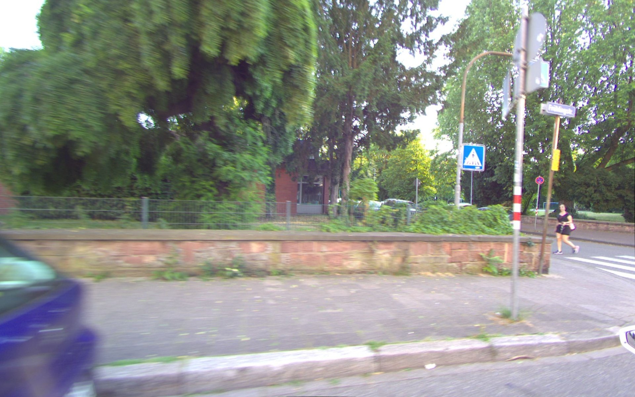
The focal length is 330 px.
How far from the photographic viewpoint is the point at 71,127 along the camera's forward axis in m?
4.54

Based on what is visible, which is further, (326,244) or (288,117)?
(326,244)

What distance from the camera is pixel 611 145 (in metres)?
23.4

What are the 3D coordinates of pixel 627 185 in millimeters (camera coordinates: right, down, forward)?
(17859, -854, 18882)

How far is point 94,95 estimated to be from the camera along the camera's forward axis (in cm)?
488

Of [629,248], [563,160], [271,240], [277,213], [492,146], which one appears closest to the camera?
[271,240]

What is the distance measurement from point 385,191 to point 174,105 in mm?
54652

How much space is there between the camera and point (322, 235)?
18.9 feet

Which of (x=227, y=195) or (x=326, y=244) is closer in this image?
(x=326, y=244)

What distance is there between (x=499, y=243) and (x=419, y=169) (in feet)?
134

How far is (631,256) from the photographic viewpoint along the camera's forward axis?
960cm

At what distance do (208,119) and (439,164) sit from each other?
36177mm

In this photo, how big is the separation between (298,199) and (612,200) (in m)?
19.6

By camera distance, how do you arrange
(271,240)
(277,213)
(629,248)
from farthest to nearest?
(277,213), (629,248), (271,240)

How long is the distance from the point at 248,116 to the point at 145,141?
4.32 m

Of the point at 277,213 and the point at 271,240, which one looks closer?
the point at 271,240

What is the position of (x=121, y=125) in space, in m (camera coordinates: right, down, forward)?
(-3.93, -1.43, 6.45)

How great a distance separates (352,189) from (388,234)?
1483mm

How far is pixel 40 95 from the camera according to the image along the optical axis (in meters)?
4.40

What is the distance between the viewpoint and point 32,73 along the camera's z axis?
14.5 feet

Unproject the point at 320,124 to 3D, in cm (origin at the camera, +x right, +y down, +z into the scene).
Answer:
(2, -274, 1210)

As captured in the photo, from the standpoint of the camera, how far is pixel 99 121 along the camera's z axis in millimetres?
5058

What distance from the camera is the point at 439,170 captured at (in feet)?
126
